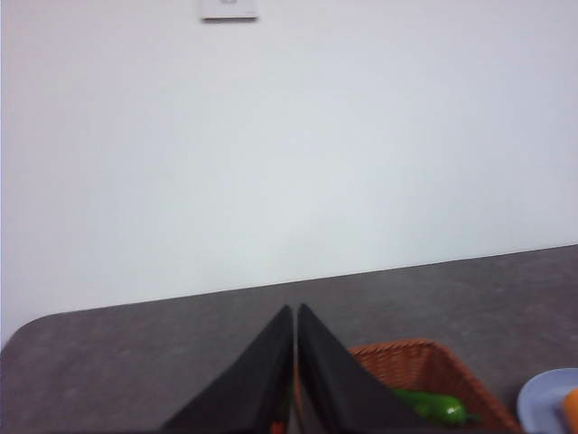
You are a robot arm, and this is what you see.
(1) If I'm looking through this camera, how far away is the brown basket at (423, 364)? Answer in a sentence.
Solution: It's 52.3 centimetres away.
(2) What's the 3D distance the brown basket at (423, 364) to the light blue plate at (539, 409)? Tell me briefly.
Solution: approx 13.6 centimetres
